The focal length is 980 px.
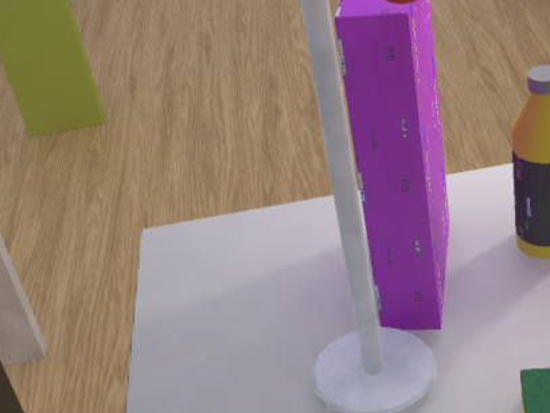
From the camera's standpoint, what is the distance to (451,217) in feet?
3.290

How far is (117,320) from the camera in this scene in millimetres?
2224

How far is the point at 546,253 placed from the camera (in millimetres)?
918

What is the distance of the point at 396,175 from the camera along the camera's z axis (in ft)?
2.562

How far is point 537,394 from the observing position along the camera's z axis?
745 mm

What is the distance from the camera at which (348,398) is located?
31.62 inches

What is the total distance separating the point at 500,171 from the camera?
1.054 meters

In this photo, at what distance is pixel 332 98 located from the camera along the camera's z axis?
67.2cm

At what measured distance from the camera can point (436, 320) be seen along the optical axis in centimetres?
86.3
